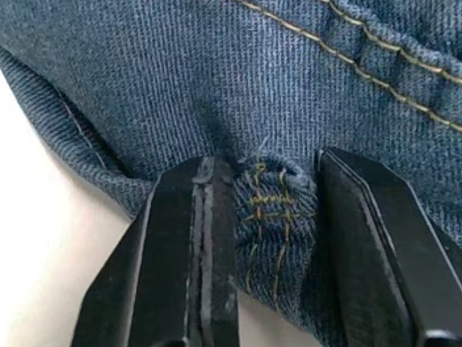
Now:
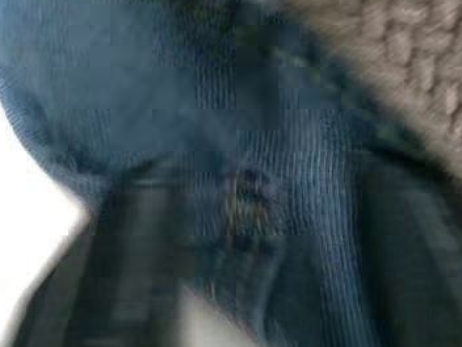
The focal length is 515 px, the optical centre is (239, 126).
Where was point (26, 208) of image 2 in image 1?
[40, 203]
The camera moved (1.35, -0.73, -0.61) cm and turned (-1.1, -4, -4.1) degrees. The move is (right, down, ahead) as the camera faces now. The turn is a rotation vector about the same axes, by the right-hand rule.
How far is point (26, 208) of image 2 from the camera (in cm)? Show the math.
In image 1: (40, 203)
Lens distortion: small
Without the rotation = (40, 203) rotated by (1.1, 4, 4.1) degrees = (76, 178)
Disparity in x = 76 - 26 = 50 px
Pixels from centre = 76 - 239 = -163 px
Depth = (focal length * move right - pixels from centre * move ahead) / disparity = (515 * 1.35 - (-163) * (-0.61)) / 50 = (695.25 - 99.43) / 50 = 595.82 / 50 = 11.9 cm
